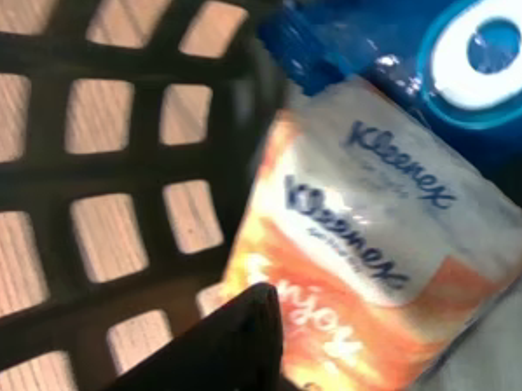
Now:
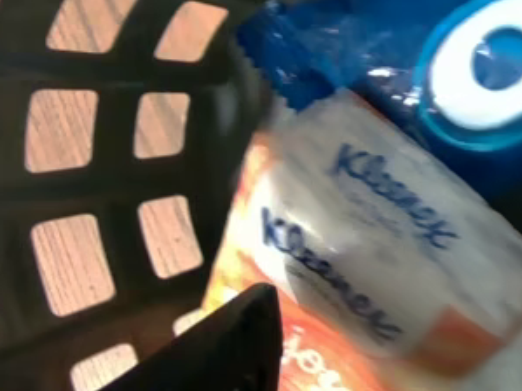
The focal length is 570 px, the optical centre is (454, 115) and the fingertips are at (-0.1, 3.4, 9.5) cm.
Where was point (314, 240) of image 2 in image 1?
[333, 201]
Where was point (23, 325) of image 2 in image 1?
[69, 288]
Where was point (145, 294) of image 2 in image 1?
[173, 266]
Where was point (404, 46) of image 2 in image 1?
[407, 36]
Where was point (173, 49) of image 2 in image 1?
[198, 45]
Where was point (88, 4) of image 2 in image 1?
[124, 2]
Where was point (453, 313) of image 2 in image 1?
[453, 262]
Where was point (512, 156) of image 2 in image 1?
[504, 132]
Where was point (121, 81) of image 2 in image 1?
[151, 73]
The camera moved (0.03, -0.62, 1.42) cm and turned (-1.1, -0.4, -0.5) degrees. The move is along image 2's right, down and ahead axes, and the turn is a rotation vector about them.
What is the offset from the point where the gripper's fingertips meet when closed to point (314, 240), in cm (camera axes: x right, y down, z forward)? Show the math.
In image 1: (333, 201)
Lens distortion: small
Corrected for the turn = (333, 201) rotated by (1.1, 0.4, 0.5) degrees = (337, 189)
Shift in y = 189 - 240 = -51 px
Pixels from centre = 189 - 115 = 74 px
Depth = (focal length * move down - pixels from centre * move ahead) / shift = (570 * (-0.62) - 74 * 1.42) / (-51) = (-353.4 - 105.08) / (-51) = -458.48 / (-51) = 9.0 cm
Right of the camera = (x - centre x) * depth / focal length = (314 - 454) * 9.0 / 570 = -2.2 cm
Down from the camera = (y - centre y) * depth / focal length = (240 - 115) * 9.0 / 570 = 2.0 cm
From the fingertips = (right, down, depth) - fingertips = (-2.2, 2.0, 9.0) - (-0.1, 3.4, 9.5) = (-2.1, -1.4, -0.5) cm
Would closing now pinch that exact spot? maybe
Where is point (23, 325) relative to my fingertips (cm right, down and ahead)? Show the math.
In image 1: (69, 288)
Lens distortion: small
Corrected for the turn = (69, 288) rotated by (1.1, 0.4, 0.5) degrees = (75, 272)
Shift in y = 272 - 325 = -53 px
Pixels from centre = 272 - 115 = 157 px
Depth = (focal length * move down - pixels from centre * move ahead) / shift = (570 * (-0.62) - 157 * 1.42) / (-53) = (-353.4 - 222.94) / (-53) = -576.34 / (-53) = 10.9 cm
Right of the camera: about -8.4 cm
Down from the camera: about 4.1 cm
From the fingertips = (right, down, depth) - fingertips = (-8.4, 4.1, 10.9) - (-0.1, 3.4, 9.5) = (-8.3, 0.7, 1.4) cm
Would closing now pinch that exact spot? no
